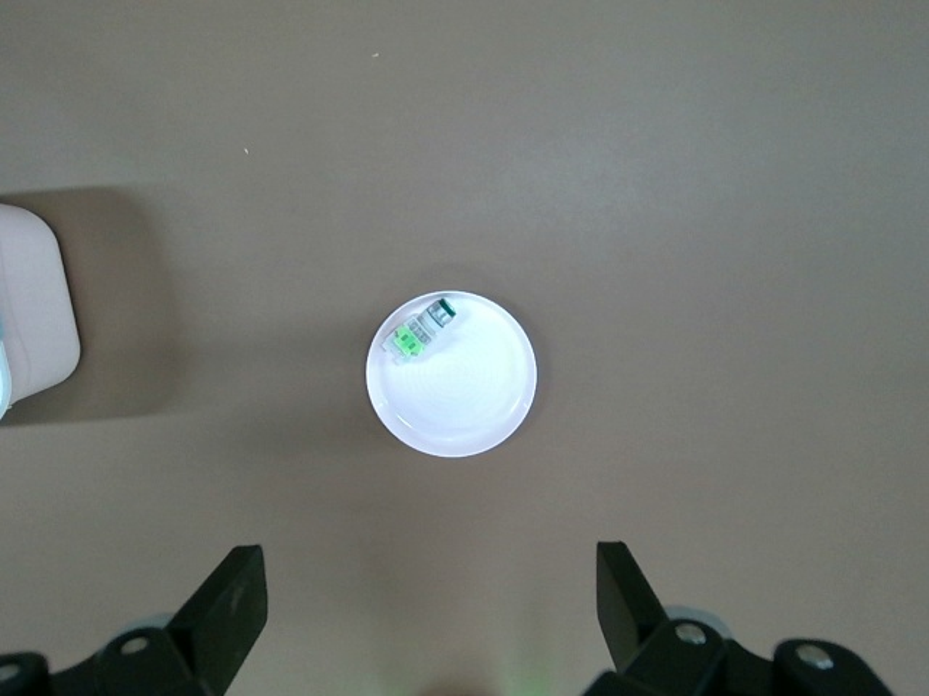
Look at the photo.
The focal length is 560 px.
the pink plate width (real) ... 18.4 centimetres.
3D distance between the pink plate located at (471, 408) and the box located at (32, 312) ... 45.1 centimetres.
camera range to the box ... 54.7 centimetres.
